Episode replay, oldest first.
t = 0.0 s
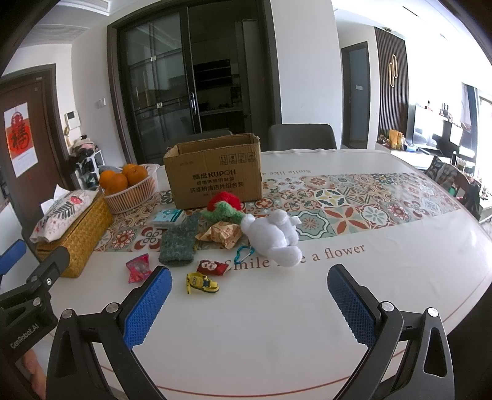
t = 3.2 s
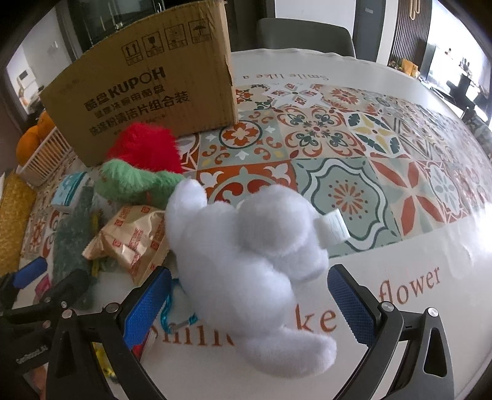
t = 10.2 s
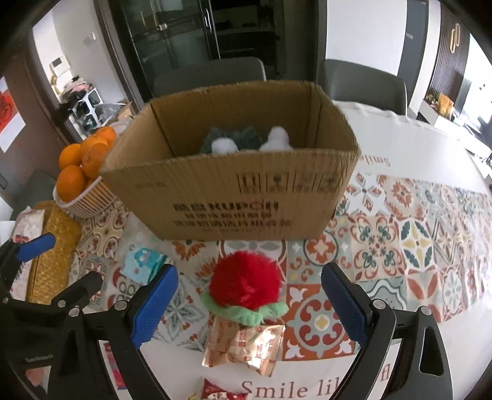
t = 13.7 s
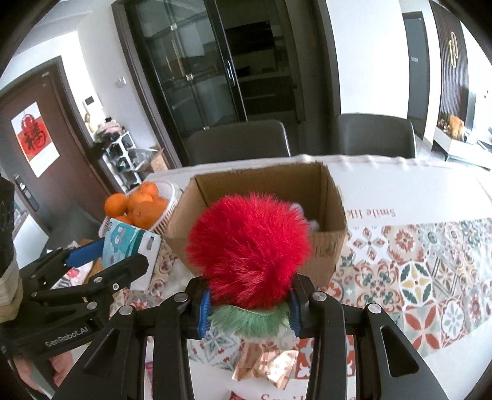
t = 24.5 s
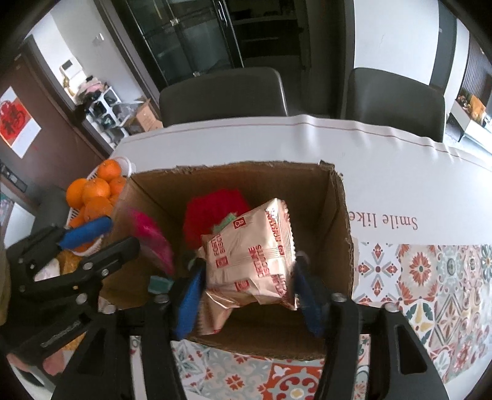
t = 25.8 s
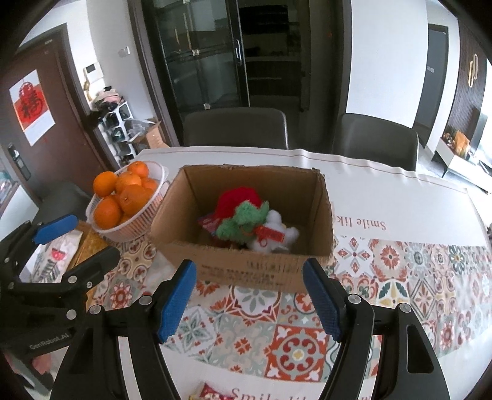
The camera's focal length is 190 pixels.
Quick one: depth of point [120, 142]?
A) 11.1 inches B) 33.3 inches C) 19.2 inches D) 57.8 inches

D)

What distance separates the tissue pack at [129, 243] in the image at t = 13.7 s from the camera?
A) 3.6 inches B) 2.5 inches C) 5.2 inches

C)

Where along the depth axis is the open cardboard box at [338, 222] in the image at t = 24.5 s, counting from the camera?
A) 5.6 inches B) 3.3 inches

A)

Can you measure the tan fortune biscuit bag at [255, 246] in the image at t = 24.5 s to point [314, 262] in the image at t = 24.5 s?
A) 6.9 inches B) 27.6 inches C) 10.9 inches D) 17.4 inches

A)

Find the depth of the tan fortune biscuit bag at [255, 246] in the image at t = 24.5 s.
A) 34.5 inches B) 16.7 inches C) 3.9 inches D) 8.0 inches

C)

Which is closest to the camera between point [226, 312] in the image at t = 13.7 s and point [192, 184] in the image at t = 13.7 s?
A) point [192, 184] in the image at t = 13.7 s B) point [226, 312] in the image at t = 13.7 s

B)

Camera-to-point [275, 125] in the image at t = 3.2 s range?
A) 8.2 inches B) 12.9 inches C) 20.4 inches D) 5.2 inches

A)

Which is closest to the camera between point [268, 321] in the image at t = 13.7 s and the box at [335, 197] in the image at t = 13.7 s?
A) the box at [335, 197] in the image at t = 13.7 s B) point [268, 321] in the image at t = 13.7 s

B)

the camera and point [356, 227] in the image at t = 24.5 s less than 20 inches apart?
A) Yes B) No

A)

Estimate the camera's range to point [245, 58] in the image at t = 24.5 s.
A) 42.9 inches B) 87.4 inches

B)

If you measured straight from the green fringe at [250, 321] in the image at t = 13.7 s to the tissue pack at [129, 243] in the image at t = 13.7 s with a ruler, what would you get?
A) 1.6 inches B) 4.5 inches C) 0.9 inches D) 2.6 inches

B)

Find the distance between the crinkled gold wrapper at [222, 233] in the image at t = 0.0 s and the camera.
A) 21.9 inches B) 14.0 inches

B)

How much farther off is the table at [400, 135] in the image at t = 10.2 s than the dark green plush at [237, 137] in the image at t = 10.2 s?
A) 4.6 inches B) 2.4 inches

A)

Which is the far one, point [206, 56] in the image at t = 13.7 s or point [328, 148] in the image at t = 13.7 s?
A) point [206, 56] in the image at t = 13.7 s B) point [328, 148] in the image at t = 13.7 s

B)

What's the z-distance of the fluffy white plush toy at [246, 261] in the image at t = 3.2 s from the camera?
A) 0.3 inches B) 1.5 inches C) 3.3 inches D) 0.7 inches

C)

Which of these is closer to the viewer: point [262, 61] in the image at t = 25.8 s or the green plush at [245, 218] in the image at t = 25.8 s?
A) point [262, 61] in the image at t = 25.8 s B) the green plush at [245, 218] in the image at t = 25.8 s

B)

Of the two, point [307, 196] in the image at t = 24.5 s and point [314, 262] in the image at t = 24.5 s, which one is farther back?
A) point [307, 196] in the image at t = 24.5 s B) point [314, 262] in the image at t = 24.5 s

B)

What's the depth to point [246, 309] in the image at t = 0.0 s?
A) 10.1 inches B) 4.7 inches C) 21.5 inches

A)

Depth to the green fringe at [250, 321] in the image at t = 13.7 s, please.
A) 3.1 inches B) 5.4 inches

A)

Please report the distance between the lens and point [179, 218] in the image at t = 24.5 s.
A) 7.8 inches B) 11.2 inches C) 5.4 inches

B)

